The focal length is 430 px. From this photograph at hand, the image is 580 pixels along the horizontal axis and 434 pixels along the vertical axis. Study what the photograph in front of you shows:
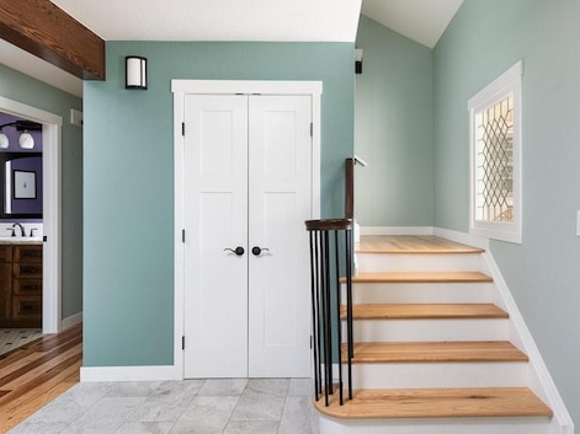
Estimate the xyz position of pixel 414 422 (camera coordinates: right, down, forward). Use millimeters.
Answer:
(641, 1056, 2167)

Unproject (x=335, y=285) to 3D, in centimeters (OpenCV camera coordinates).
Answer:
(33, 49, 303)

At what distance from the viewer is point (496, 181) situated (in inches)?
118

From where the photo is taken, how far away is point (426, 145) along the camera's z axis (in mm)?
4690

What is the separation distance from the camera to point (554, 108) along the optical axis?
6.96 ft

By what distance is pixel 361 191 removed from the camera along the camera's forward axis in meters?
4.80

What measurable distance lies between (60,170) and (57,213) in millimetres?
452

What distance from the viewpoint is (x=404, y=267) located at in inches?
126

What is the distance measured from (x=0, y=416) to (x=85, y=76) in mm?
2213

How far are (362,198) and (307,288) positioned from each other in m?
2.00

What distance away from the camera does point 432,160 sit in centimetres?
468

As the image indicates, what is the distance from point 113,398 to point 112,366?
35 centimetres

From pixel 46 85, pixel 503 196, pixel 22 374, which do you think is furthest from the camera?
pixel 46 85

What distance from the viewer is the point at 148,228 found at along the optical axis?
10.4 feet

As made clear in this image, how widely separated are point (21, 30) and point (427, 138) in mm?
3725

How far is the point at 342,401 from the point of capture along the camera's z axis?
230 centimetres

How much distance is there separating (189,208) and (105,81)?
1.07m

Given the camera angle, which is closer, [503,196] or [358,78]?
[503,196]

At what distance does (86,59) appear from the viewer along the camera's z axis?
2.96 meters

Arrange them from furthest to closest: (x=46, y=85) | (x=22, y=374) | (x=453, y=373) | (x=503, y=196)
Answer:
(x=46, y=85), (x=22, y=374), (x=503, y=196), (x=453, y=373)

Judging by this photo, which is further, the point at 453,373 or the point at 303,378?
the point at 303,378

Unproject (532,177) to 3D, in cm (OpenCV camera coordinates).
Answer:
(140, -23, 237)
